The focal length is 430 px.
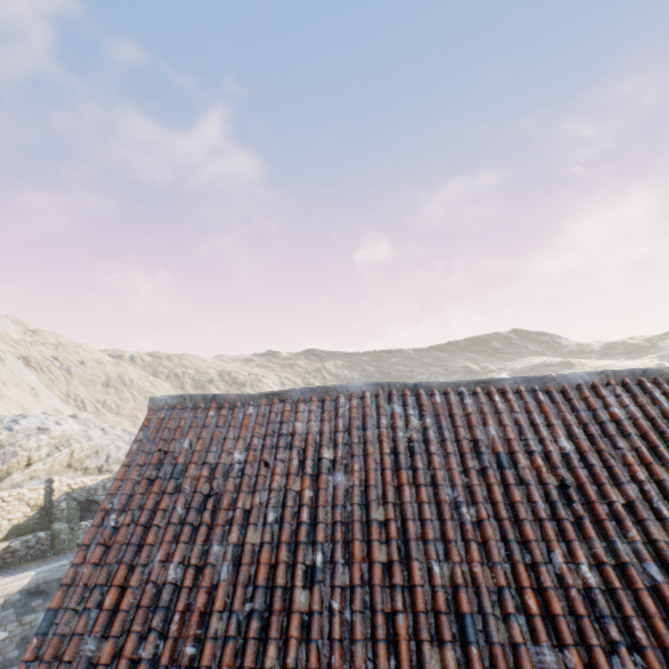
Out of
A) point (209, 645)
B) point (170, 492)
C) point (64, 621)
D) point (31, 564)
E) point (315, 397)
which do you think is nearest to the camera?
point (209, 645)

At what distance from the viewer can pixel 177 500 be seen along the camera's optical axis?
15.6 feet

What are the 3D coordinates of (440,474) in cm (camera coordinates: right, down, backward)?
(119, 161, -477)

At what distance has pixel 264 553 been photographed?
4.12 meters

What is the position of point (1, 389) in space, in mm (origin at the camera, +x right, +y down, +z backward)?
(-56434, 9630, -68443)

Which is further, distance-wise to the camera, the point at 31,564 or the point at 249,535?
the point at 31,564

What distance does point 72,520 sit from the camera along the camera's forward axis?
64.3 feet

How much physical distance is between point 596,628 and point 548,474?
1.55m

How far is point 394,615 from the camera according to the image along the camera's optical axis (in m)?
3.59

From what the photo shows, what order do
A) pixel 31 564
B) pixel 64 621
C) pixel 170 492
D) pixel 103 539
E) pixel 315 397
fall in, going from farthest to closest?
pixel 31 564
pixel 315 397
pixel 170 492
pixel 103 539
pixel 64 621

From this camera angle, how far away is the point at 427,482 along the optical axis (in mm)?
4731

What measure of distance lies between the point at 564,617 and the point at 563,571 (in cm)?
40

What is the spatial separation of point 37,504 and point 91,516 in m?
2.69

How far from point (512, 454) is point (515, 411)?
2.27 feet

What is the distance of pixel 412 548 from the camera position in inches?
159

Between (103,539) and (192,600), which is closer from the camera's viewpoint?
(192,600)

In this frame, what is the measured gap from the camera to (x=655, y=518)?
420 centimetres

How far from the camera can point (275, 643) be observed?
3.46 m

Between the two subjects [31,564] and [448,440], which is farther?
[31,564]

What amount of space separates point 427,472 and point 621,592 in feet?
6.40

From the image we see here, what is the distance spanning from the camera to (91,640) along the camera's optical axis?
3549 millimetres

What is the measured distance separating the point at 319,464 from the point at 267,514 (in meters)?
0.86

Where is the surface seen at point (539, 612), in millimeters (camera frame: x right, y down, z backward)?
(1734, 2388, -3536)
